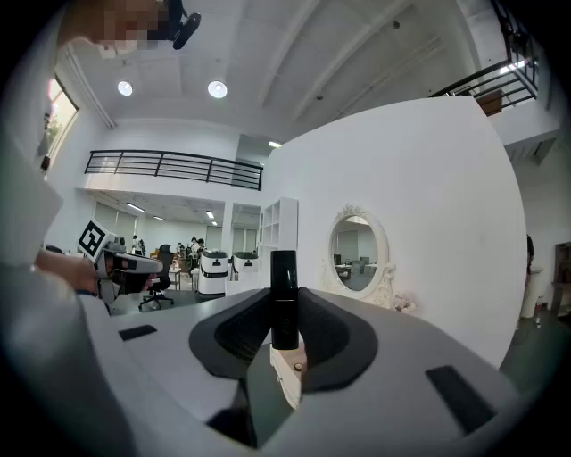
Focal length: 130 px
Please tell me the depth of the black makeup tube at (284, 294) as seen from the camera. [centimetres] The depth is 10.2cm.
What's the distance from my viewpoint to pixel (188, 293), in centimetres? That's 251.5cm.
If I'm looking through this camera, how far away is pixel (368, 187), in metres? I'd say 0.871m.
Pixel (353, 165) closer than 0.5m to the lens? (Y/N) N.
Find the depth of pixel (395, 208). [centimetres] Approximately 68.8cm.
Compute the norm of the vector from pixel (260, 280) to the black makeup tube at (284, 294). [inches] Close to 75.1in.
